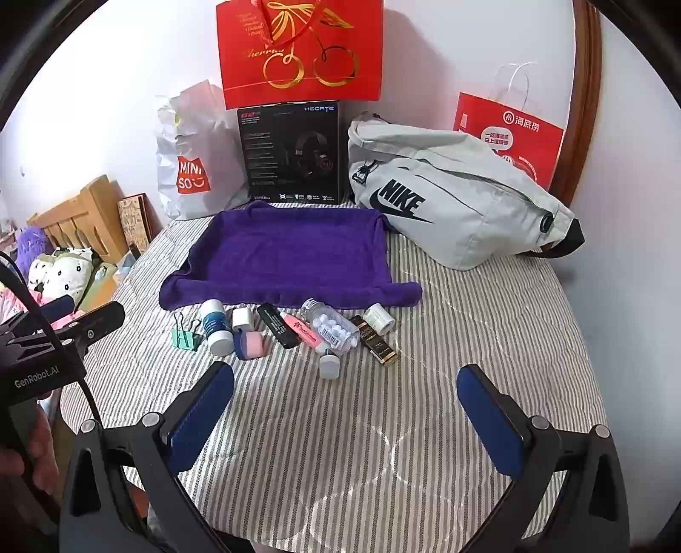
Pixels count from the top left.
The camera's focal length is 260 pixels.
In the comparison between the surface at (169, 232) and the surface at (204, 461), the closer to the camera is the surface at (204, 461).
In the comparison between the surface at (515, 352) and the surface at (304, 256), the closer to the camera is the surface at (515, 352).
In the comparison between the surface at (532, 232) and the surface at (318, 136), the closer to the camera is the surface at (532, 232).
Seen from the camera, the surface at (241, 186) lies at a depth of fifty-four centimetres.
